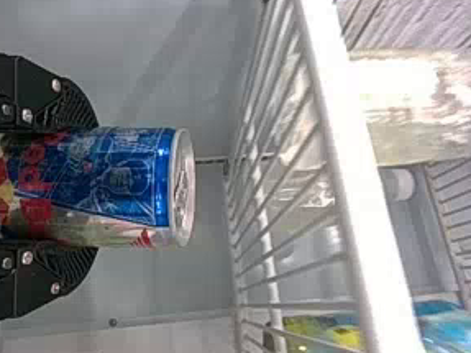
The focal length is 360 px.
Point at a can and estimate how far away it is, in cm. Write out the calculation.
Position in the image: (94, 187)
Opposite edges: (55, 135), (55, 238)
Apparent size = 238 - 135 = 103 px
Actual size ≈ 4.3 cm
Depth = focal length × actual size / apparent size = 360 × 4.3 / 103 = 15.0 cm
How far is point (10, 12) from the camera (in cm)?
20.7
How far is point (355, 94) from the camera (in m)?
0.125
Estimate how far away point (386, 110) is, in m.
0.166
